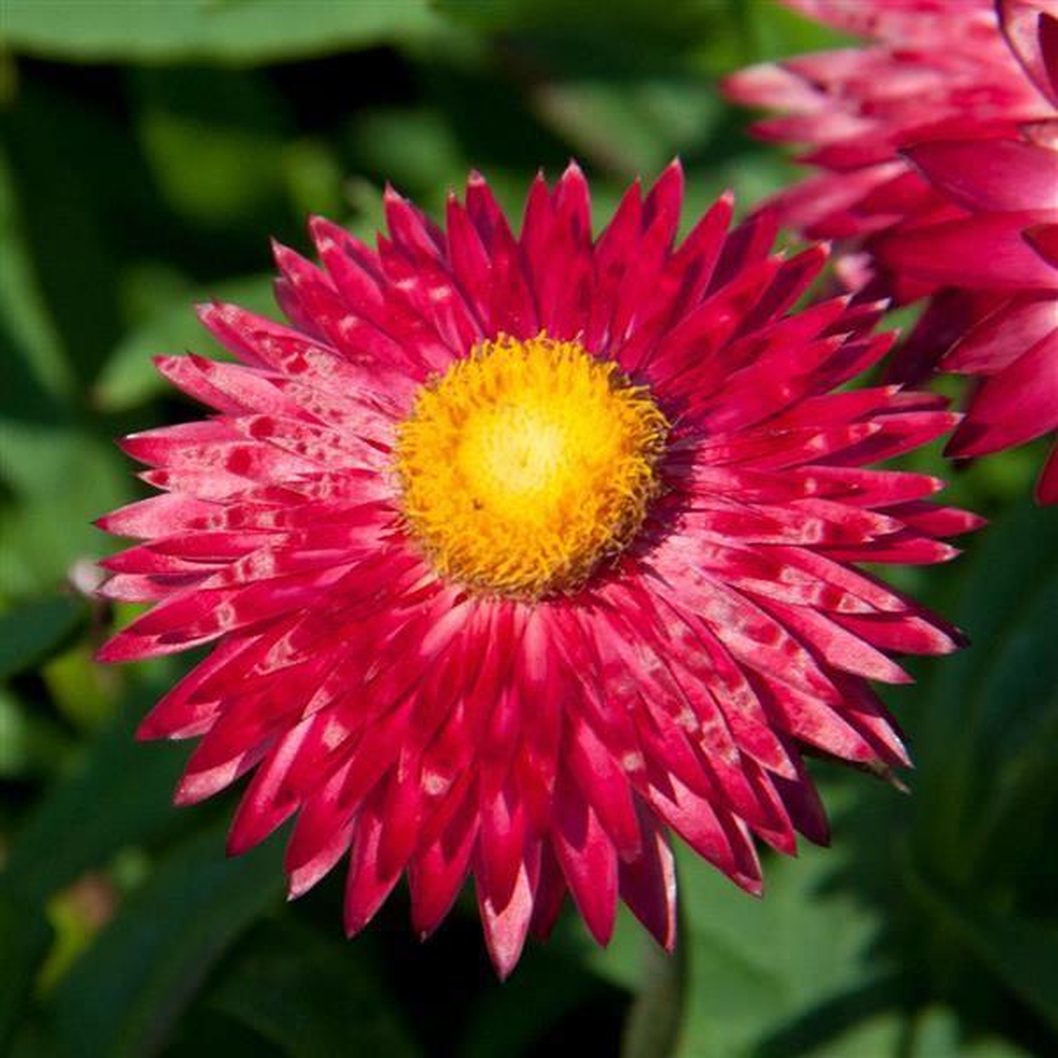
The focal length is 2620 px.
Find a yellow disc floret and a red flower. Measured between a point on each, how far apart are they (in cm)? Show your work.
Yellow disc floret: pixel (529, 468), depth ≈ 18.2 cm
Red flower: pixel (531, 554), depth ≈ 18.1 cm
Offset across the image ≈ 0.6 cm
Depth offset = 18.2 - 18.1 = 0.1 cm
Straight-line distance = sqrt(offset across the image^2 + depth offset^2) = sqrt(0.6^2 + 0.1^2) = 0.6 cm
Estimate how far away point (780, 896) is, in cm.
23.3
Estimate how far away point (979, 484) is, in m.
0.27
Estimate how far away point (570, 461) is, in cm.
18.2
